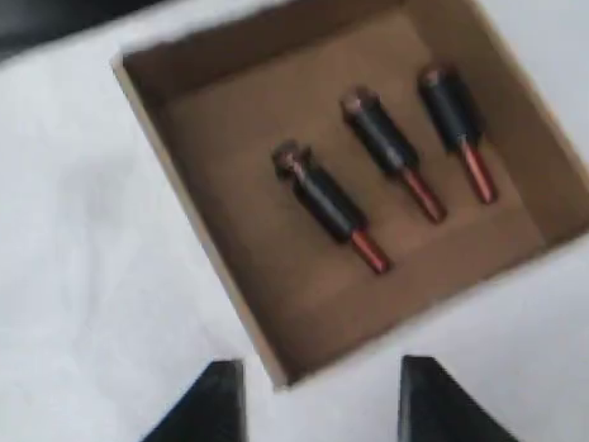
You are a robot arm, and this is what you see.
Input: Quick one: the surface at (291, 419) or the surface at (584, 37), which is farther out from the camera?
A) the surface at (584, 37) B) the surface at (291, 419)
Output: A) the surface at (584, 37)
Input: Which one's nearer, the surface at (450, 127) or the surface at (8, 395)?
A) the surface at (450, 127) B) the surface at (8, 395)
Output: B) the surface at (8, 395)
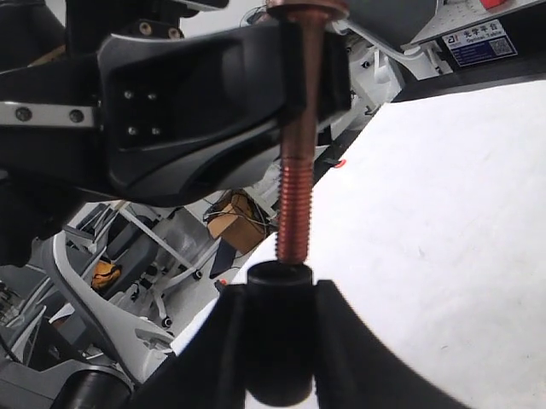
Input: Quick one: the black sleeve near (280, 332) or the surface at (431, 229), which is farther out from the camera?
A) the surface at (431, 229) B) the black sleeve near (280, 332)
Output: A) the surface at (431, 229)
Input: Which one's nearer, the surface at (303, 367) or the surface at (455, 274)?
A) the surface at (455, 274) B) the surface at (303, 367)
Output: B) the surface at (303, 367)
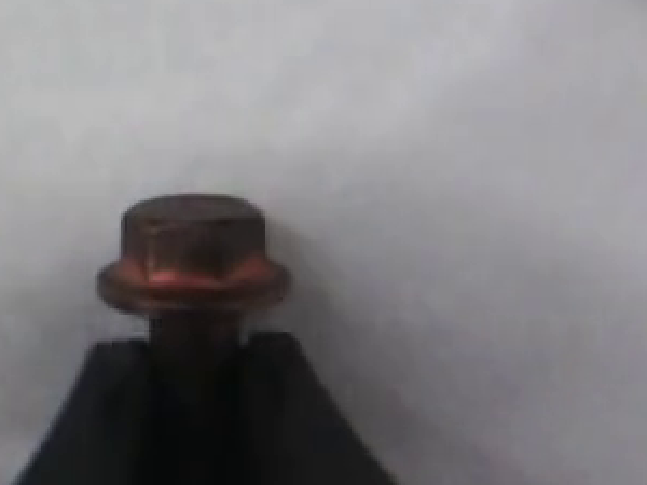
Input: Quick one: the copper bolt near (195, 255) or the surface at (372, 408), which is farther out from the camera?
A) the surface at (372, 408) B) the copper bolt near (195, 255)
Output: A) the surface at (372, 408)
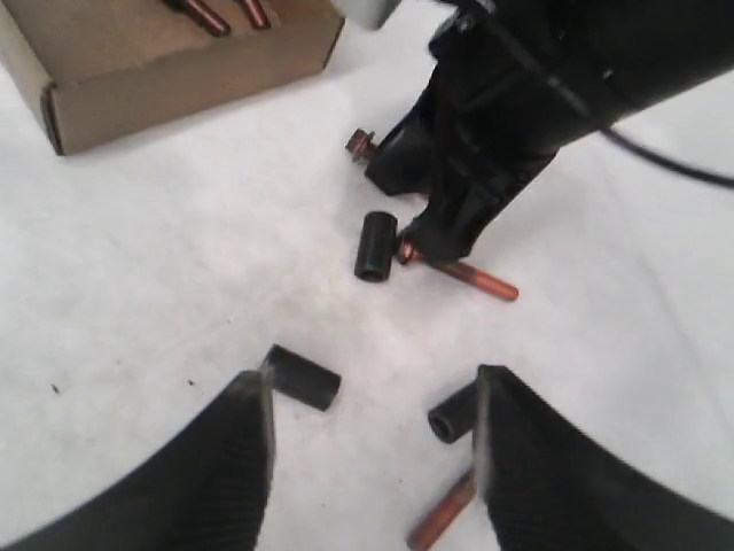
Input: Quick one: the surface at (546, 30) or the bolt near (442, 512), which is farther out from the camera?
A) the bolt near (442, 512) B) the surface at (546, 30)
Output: A) the bolt near (442, 512)
